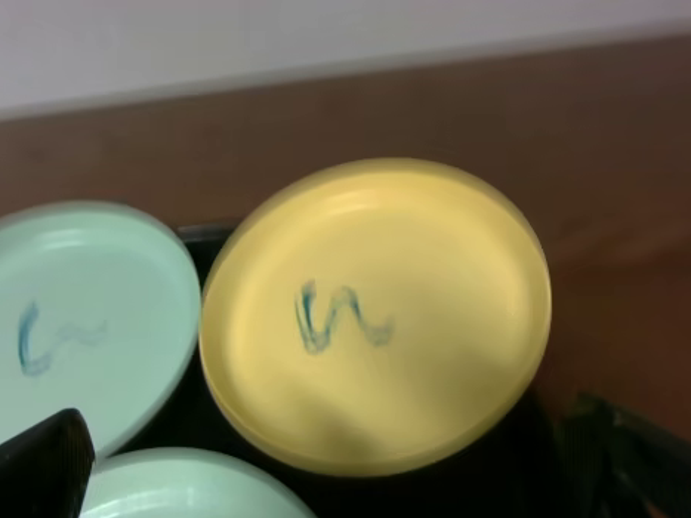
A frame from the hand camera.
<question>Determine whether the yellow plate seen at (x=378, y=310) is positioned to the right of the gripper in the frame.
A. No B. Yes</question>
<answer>B. Yes</answer>
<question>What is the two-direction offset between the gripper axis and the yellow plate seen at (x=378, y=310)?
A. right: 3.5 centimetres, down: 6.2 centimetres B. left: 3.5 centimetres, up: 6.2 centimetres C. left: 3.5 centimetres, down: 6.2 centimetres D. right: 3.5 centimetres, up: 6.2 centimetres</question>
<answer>A. right: 3.5 centimetres, down: 6.2 centimetres</answer>
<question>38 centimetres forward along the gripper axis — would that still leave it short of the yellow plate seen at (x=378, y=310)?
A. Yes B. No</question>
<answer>B. No</answer>
